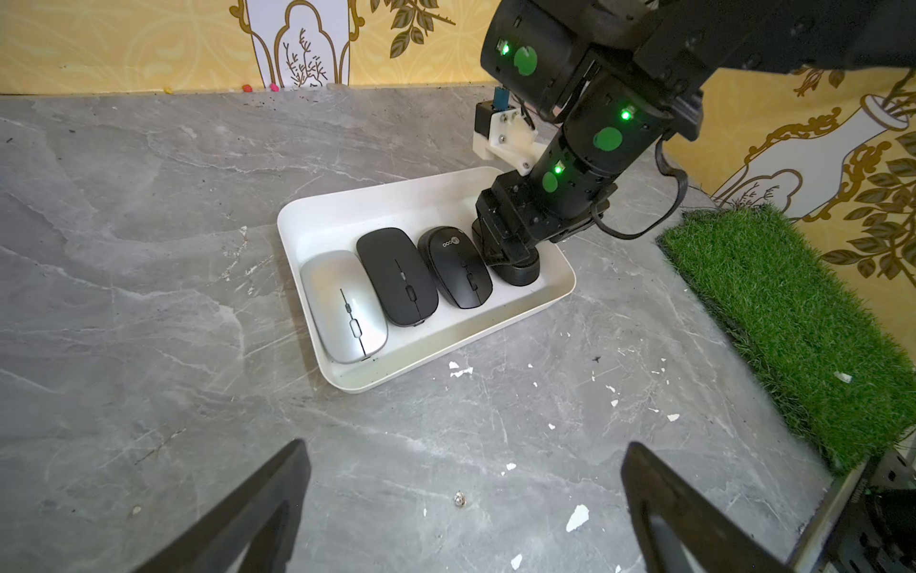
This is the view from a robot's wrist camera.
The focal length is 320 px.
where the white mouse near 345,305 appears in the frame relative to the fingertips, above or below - above
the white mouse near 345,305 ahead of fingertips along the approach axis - 18.3 centimeters
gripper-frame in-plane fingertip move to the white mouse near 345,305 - 10.2 centimeters to the left, 6.1 centimeters down
